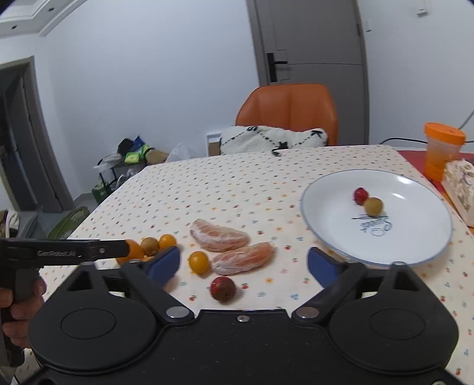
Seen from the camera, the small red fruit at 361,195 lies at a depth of 287 mm.
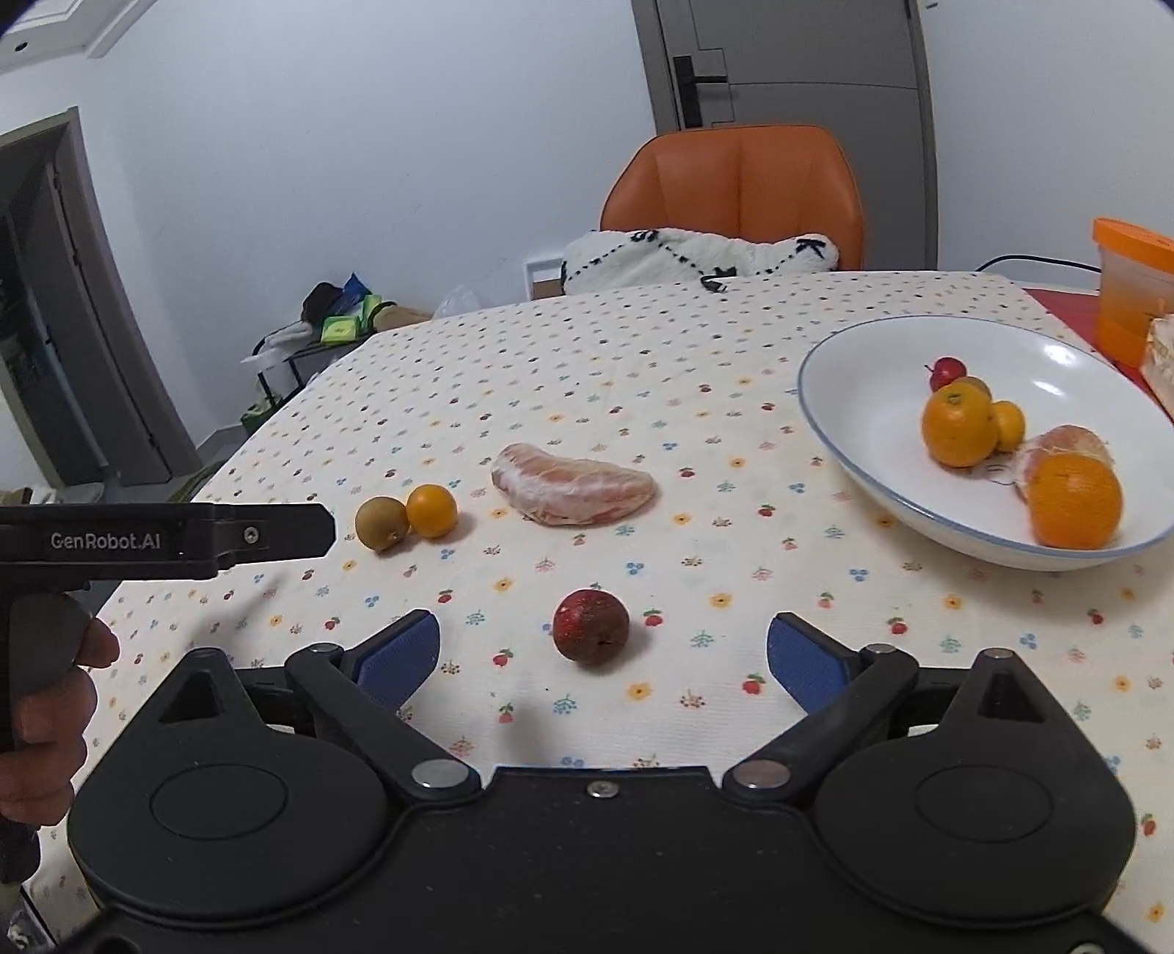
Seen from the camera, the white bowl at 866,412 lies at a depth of 256 mm.
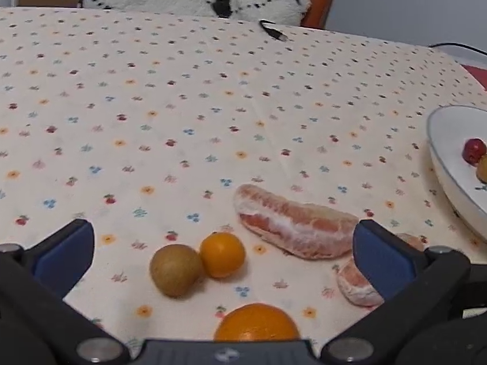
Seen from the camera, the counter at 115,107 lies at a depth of 334 mm.
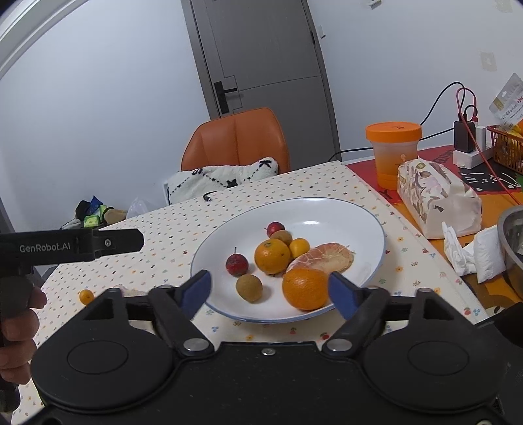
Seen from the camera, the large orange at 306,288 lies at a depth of 188 mm.
